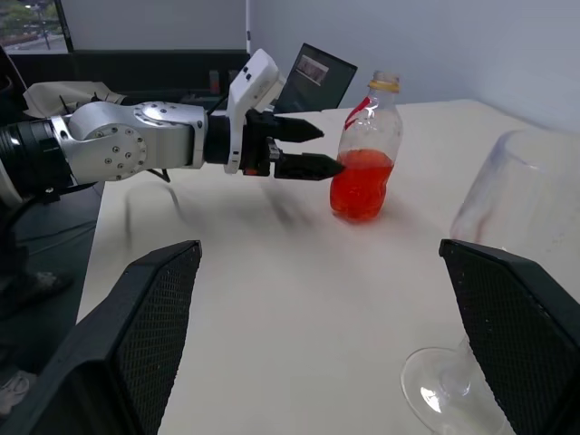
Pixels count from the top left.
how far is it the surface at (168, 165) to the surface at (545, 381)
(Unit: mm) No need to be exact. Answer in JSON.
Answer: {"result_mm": 334}
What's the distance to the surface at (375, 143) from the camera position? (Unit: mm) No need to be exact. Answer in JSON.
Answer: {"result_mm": 348}
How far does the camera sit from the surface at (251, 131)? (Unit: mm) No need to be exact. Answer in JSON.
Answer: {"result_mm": 349}
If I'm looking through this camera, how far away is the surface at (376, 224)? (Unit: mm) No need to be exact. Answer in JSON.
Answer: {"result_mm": 388}
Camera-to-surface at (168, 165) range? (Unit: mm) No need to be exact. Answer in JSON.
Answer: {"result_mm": 347}
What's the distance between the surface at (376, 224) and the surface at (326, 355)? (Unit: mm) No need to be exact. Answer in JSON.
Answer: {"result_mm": 178}
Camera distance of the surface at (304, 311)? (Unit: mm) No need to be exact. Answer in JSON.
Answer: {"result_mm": 284}
